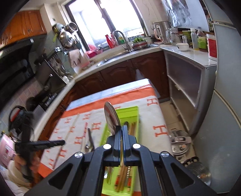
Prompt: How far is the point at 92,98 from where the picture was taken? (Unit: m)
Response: Roughly 0.633 m.

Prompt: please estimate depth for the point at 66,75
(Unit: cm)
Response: 111.5 cm, roughly.

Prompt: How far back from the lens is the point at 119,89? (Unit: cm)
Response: Somewhere near 58.7 cm.

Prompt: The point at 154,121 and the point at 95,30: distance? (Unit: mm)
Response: Somewhere around 1715 mm.

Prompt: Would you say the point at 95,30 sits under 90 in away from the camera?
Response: yep

